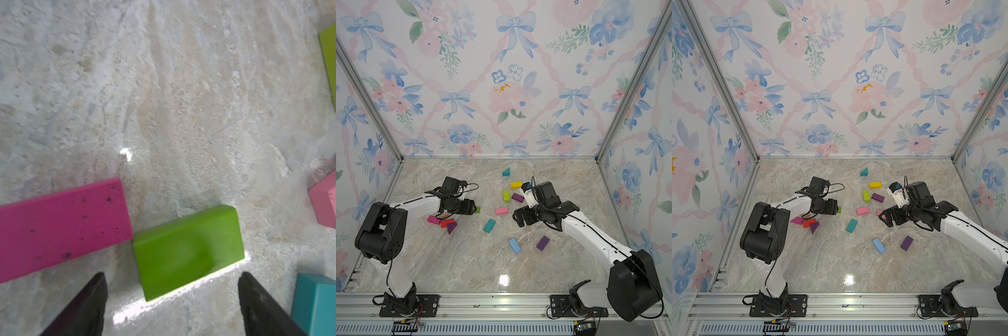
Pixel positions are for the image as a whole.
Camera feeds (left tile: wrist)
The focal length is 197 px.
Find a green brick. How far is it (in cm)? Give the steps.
Location: (187, 251)
Endpoints: (138, 268), (241, 234)
Apparent span = √((241 - 138)² + (268 - 234)²) = 108 px
Physical span ≈ 5.9 cm
Depth = focal length × physical span / apparent span = 197 × 5.9 / 108 = 10.8 cm
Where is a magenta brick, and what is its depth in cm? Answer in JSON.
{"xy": [48, 229], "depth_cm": 8.5}
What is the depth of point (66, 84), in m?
0.099
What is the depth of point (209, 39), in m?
0.123
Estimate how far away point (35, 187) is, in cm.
9.6
